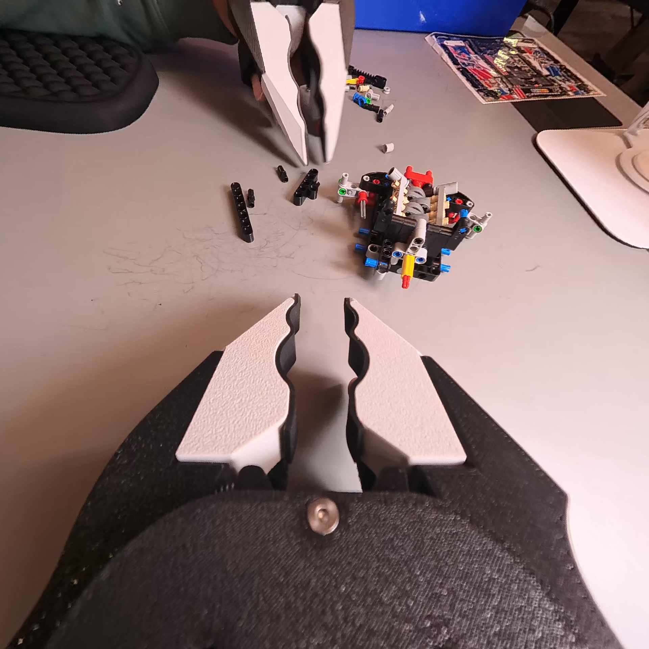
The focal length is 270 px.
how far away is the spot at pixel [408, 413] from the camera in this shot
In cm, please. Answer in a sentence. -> The estimated depth of the spot at pixel [408, 413] from the camera is 7.3 cm.
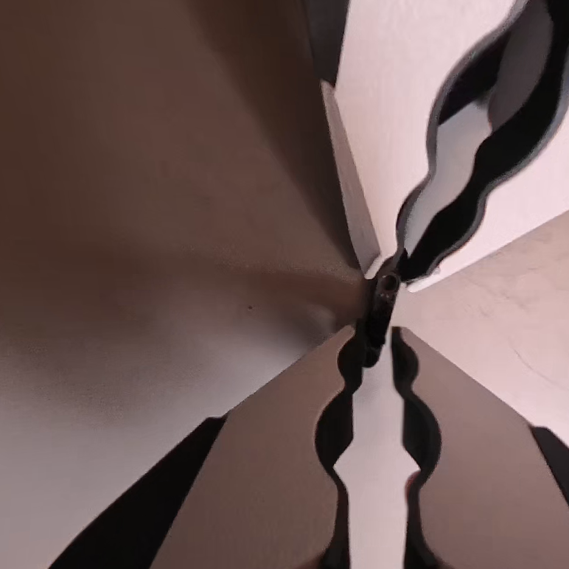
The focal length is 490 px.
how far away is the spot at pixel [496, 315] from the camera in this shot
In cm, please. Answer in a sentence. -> The estimated depth of the spot at pixel [496, 315] from the camera is 15.5 cm.
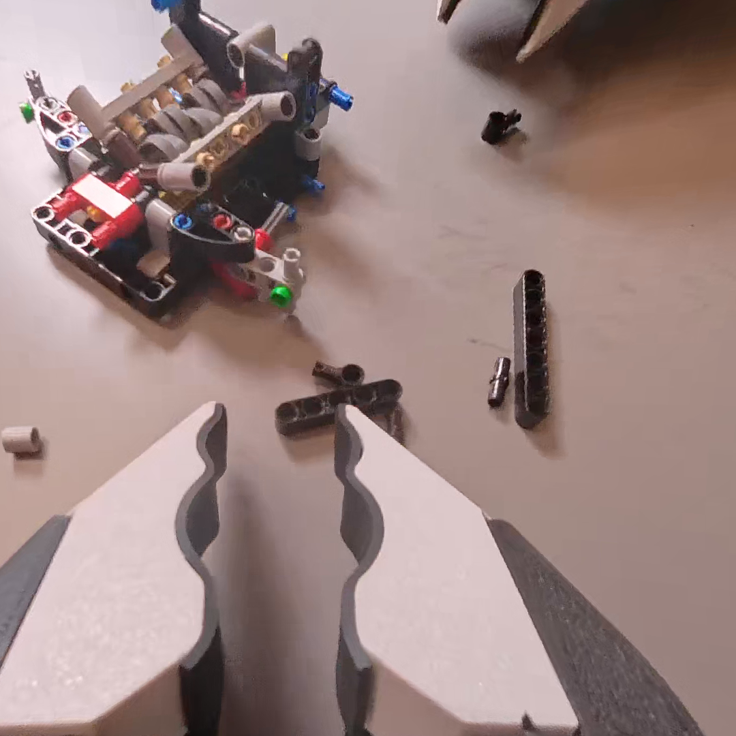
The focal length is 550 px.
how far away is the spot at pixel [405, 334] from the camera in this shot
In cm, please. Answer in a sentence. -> The estimated depth of the spot at pixel [405, 334] from the camera is 19.1 cm.
